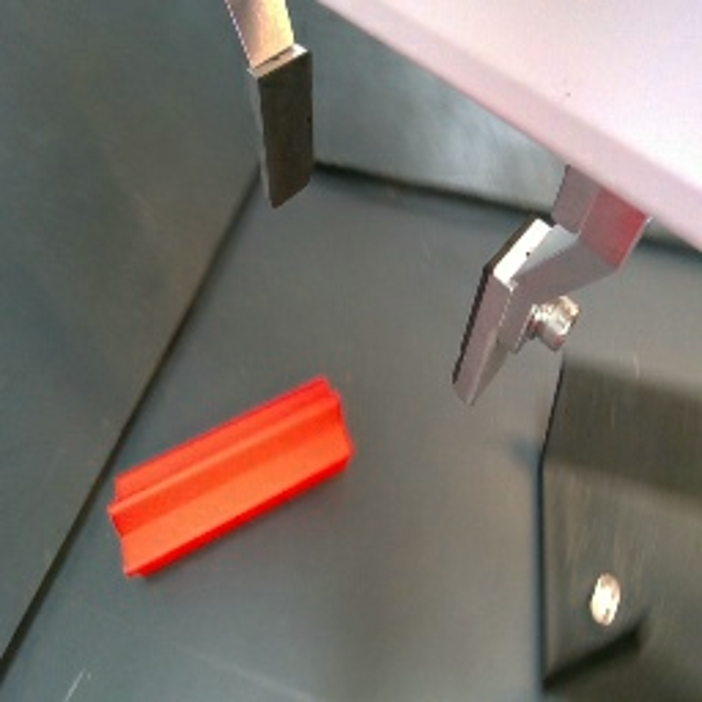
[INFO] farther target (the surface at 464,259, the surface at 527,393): the surface at 464,259
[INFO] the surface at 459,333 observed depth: 26 centimetres
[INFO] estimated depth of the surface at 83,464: 20 centimetres
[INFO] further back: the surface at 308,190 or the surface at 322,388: the surface at 308,190
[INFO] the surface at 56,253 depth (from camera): 21 centimetres
